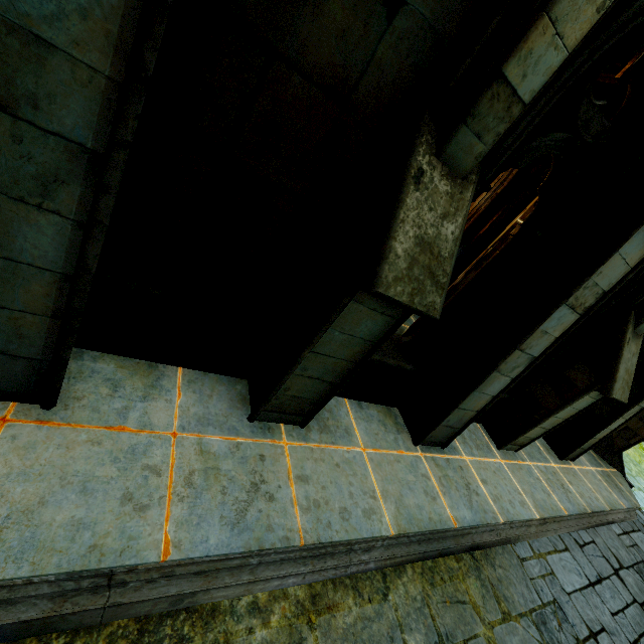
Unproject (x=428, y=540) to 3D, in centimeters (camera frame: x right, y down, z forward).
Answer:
(124, 256, 376)

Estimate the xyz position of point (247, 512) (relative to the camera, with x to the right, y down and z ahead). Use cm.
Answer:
(-63, 159, 269)

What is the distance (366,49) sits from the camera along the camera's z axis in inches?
82.2

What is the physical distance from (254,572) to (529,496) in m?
5.03

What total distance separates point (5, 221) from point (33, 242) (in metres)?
0.14

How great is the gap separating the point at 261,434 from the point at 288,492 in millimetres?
619

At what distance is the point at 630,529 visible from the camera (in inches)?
295

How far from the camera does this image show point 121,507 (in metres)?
2.24

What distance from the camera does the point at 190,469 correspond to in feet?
8.79

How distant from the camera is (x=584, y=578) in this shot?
203 inches

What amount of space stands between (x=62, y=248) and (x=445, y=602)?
15.5 ft

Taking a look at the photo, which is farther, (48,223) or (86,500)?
(86,500)

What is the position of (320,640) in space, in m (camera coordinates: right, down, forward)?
(-0.01, 2.56, 2.59)

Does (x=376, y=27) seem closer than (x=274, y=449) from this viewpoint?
Yes

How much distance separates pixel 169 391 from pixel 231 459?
34.5 inches

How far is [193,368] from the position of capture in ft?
11.2

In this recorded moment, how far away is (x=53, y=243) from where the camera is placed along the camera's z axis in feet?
5.96

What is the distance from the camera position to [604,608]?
192 inches

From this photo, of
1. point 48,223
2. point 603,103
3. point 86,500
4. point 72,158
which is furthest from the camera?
point 603,103

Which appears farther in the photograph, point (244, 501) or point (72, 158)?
point (244, 501)

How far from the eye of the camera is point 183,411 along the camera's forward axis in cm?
302

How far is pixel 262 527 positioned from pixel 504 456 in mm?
5156

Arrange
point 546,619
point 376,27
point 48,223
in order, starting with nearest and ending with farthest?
point 48,223 < point 376,27 < point 546,619
